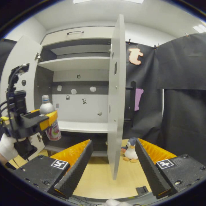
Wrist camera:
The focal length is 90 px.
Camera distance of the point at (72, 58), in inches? Roughly 17.4 inches
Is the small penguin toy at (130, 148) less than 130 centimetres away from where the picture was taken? Yes
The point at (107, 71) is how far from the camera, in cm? Roughly 68.5 centimetres
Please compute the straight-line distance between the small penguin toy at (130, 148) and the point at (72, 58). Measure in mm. Roughly 758 millimetres
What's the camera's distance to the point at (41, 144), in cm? Roughly 46.6 centimetres
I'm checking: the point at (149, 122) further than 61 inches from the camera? No
